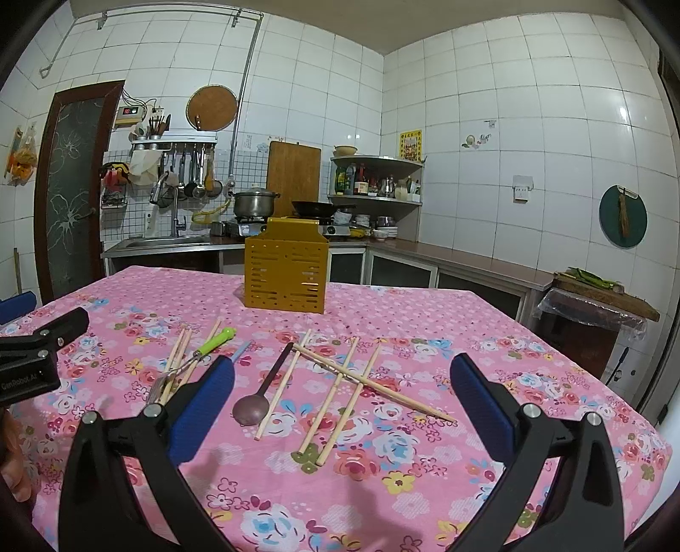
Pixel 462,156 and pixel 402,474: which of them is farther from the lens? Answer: pixel 462,156
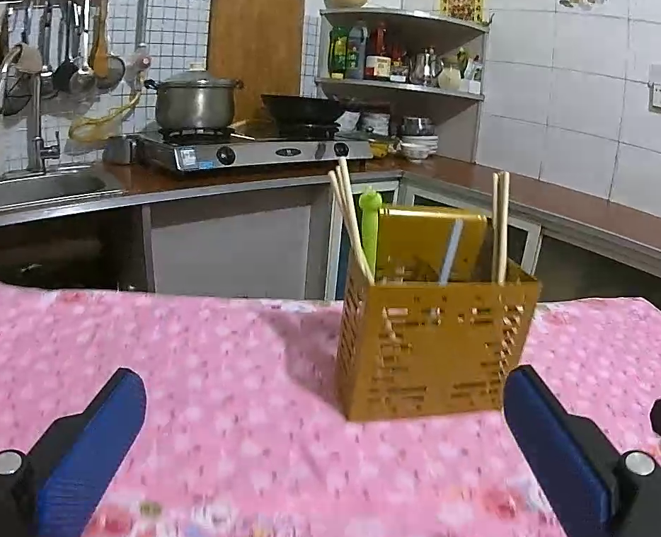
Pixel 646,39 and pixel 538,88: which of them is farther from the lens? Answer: pixel 538,88
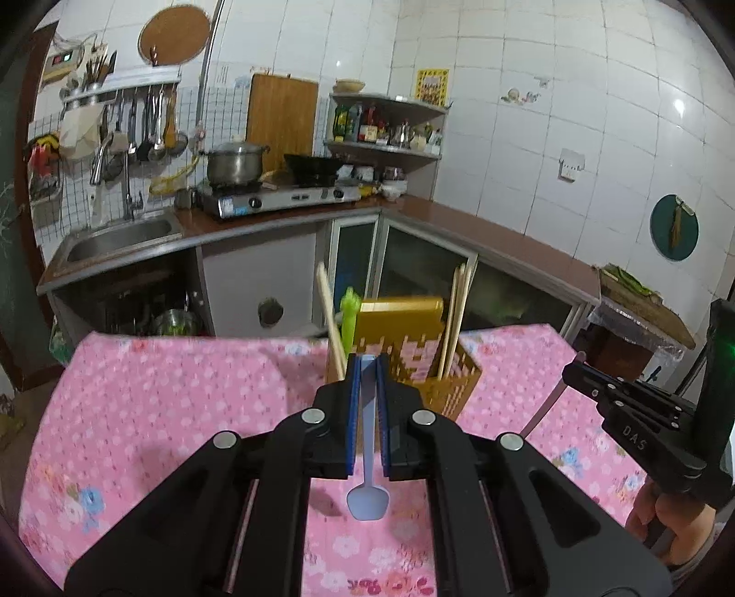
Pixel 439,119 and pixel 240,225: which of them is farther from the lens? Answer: pixel 439,119
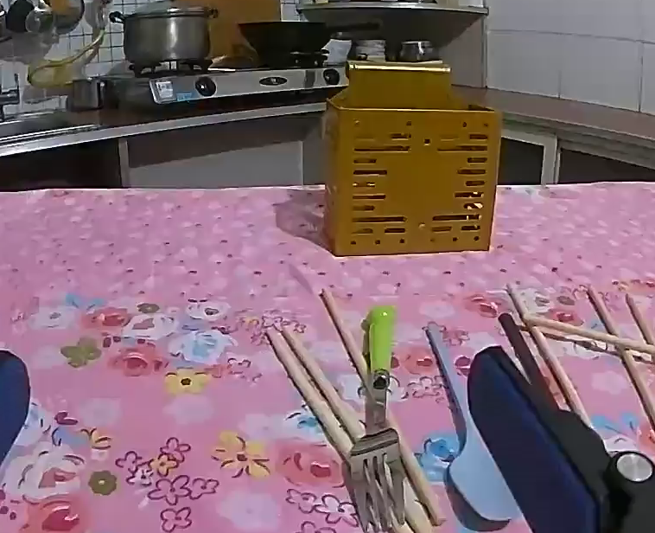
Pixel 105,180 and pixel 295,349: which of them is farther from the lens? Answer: pixel 105,180
